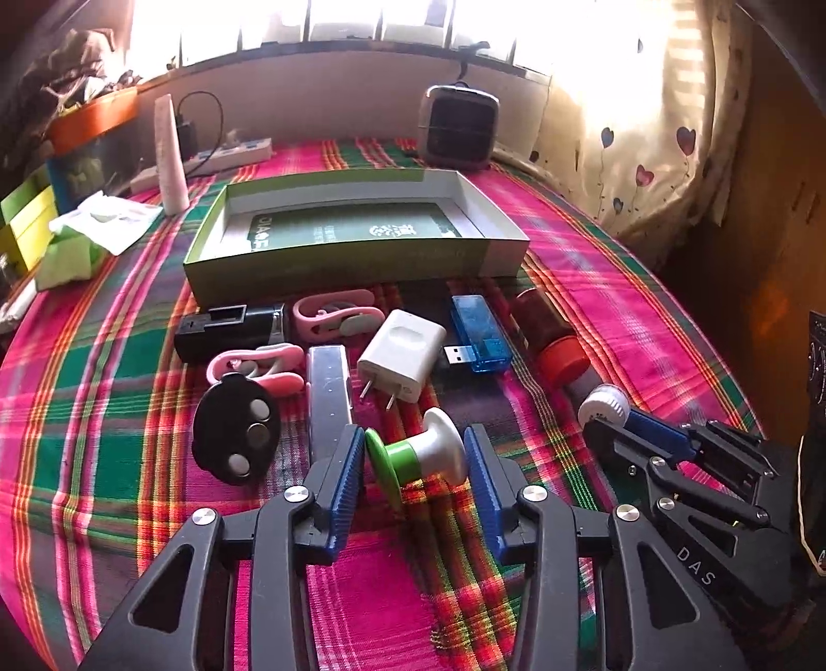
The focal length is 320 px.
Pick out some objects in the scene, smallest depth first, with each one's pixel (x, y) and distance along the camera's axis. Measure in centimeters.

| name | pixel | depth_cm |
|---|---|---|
| black oval device | [237, 428] | 11.3 |
| black plastic device | [199, 337] | 14.2 |
| white power adapter | [397, 362] | 14.7 |
| pink clip | [282, 357] | 14.7 |
| pink clip | [324, 317] | 16.3 |
| blue USB card reader | [484, 346] | 16.9 |
| brown bottle red cap | [541, 324] | 17.0 |
| green cardboard box | [283, 236] | 23.9 |
| black plastic device | [185, 129] | 31.0 |
| black plastic device | [458, 123] | 37.3 |

